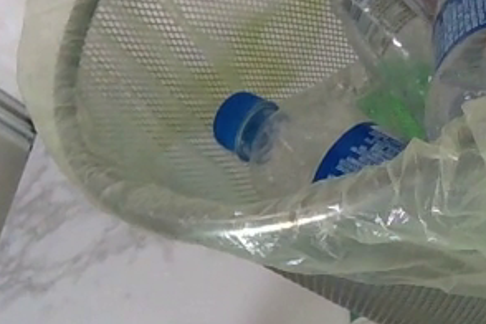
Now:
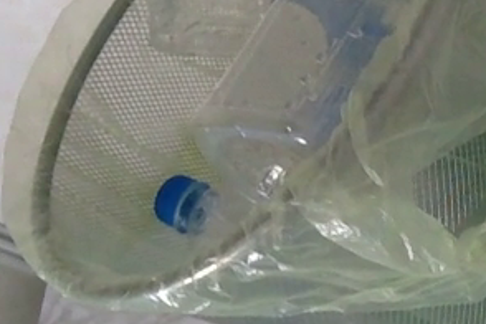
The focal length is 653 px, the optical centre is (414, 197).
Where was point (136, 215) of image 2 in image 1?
[175, 110]
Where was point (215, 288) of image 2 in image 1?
[320, 243]
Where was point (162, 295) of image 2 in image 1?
[242, 235]
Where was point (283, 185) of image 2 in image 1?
[464, 126]
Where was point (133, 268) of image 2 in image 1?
[170, 177]
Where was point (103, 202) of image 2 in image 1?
[140, 87]
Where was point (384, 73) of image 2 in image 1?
out of view
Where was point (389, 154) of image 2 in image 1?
out of view
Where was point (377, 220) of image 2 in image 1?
out of view
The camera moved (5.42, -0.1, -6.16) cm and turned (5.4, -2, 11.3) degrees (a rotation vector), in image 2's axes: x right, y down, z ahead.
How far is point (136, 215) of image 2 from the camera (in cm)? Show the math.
Same point in image 1: (175, 110)
Lens distortion: small
With the camera's turn undone = (175, 110) rotated by (-5.4, 2, -11.3) degrees = (195, 218)
Disparity in x = 195 - 136 = 59 px
Pixels from centre = 195 - 414 = -219 px
Depth = (focal length * move right - pixels from centre * move ahead) / disparity = (653 * 5.42 - (-219) * (-6.16)) / 59 = (3539.26 - 1349.04) / 59 = 2190.22 / 59 = 37.1 cm
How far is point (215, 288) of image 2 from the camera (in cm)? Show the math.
Same point in image 1: (320, 243)
Lens distortion: small
With the camera's turn undone = (320, 243) rotated by (-5.4, 2, -11.3) degrees = (359, 320)
Disparity in x = 359 - 215 = 144 px
Pixels from centre = 359 - 414 = -55 px
Depth = (focal length * move right - pixels from centre * move ahead) / disparity = (653 * 5.42 - (-55) * (-6.16)) / 144 = (3539.26 - 338.8) / 144 = 3200.46 / 144 = 22.2 cm
